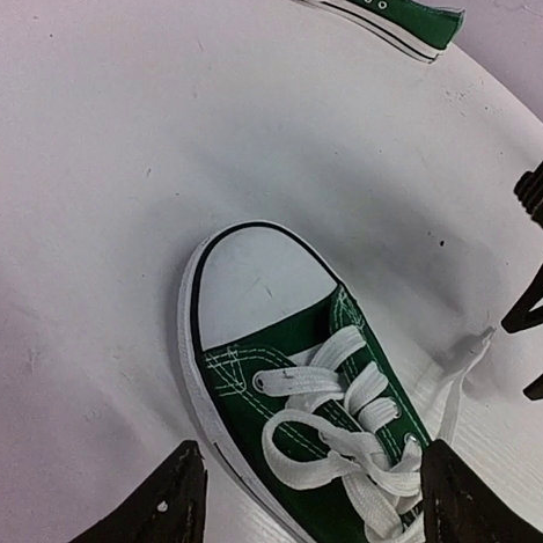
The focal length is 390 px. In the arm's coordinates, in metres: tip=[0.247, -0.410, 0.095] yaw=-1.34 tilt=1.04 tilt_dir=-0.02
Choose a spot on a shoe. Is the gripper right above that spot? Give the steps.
Shoe: at (306, 412)
Where the gripper would land: (257, 462)
Offset right in the picture ≈ 0.013 m
Offset up in the picture ≈ 0.019 m
Picture right, in the arm's axes = (cos(yaw), sin(yaw)) = (cos(-1.34), sin(-1.34)) = (0.229, -0.973)
Picture up, in the arm's axes = (-sin(yaw), cos(yaw)) = (0.973, 0.229)
Move = offset right · picture right + offset up · picture up = 0.013 · (0.229, -0.973) + 0.019 · (0.973, 0.229) = (0.021, -0.008) m
New position = tip + move = (0.247, -0.410) + (0.021, -0.008) = (0.268, -0.418) m
Length of the move = √(0.021² + (-0.008)²) = 0.022 m
Lined up (within 0.02 m)? 0.022 ≥ 0.02, so no
